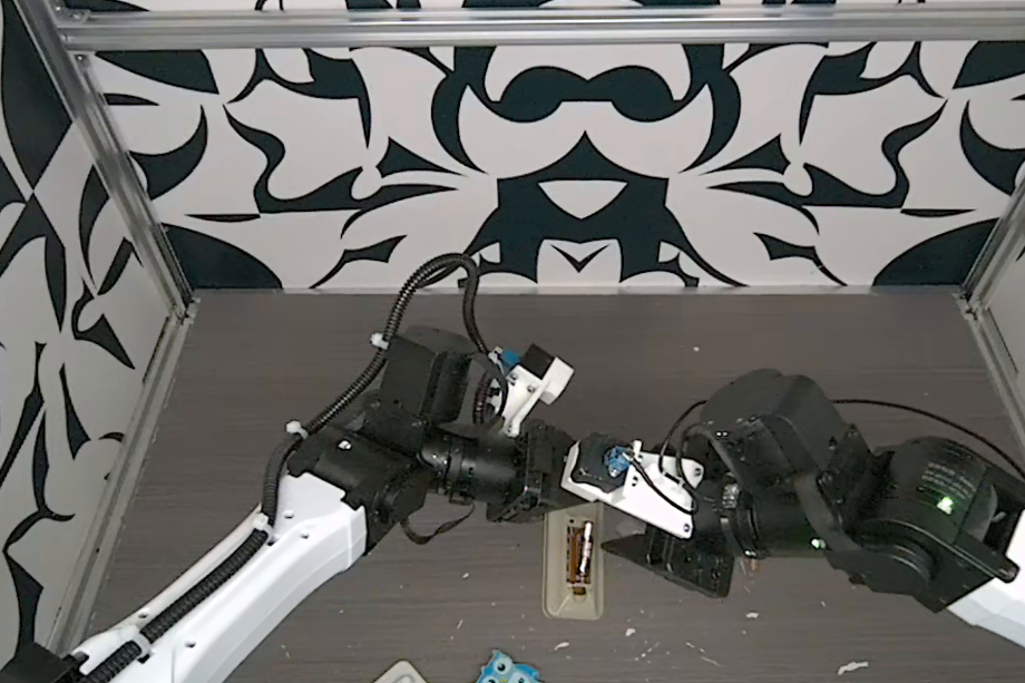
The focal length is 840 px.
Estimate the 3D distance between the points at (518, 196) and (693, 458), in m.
0.667
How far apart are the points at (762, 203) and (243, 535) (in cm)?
87.6
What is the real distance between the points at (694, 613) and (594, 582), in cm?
29.5
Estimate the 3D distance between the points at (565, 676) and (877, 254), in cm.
75.9
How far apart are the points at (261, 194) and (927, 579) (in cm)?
98.4
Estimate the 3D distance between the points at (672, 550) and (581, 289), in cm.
74.9
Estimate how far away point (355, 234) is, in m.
1.196
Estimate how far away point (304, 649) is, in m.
0.900
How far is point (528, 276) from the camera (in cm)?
126.7
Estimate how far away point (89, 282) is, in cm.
105.8
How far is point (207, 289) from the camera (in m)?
1.271
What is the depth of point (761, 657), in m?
0.901
